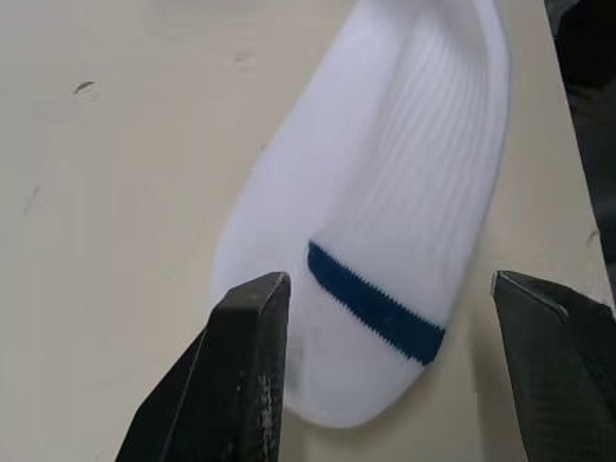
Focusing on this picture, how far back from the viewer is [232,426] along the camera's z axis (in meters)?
0.06

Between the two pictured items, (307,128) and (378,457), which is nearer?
(378,457)

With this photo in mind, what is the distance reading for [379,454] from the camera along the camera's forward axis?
0.11 metres

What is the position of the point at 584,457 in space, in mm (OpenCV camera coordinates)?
(33, 27, 64)

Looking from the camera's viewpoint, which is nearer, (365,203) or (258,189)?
(365,203)

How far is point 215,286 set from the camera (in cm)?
14.1

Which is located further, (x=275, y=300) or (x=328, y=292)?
(x=328, y=292)

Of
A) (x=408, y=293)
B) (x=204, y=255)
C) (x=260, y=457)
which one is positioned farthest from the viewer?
(x=204, y=255)

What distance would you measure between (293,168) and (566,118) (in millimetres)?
78

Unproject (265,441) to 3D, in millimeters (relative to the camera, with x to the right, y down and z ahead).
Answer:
(-6, 29, 75)

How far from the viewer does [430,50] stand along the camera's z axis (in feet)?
0.46

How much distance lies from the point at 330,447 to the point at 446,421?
2.4 centimetres

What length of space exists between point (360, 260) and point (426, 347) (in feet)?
0.07

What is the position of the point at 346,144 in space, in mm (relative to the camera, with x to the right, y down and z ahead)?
(10, -23, 145)

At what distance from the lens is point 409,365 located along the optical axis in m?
0.10

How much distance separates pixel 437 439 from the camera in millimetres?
110

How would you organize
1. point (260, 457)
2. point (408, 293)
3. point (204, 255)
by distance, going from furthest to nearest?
point (204, 255), point (408, 293), point (260, 457)

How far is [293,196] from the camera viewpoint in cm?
14.8

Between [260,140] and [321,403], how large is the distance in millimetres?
87

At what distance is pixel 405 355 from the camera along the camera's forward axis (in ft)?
0.34

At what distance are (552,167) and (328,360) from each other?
8.0 centimetres

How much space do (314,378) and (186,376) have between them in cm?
4.5

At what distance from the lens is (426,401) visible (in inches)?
4.45
